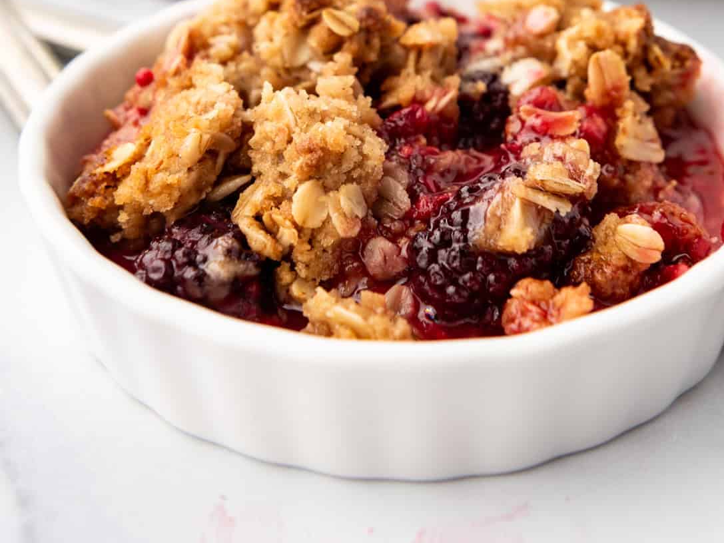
Euclidean distance the crumble crumb at pixel <312, 174> to the white ramekin at pixel <398, 381> - 4.1 centimeters
the crumble crumb at pixel <312, 174> depth value - 30.5 centimeters
direct distance the point at <195, 255>–the point at <434, 266> - 3.8 centimeters
measured depth of the point at <492, 268> - 29.5 centimeters
camera-to-white ramekin at pixel <398, 381> distance - 27.9 centimeters
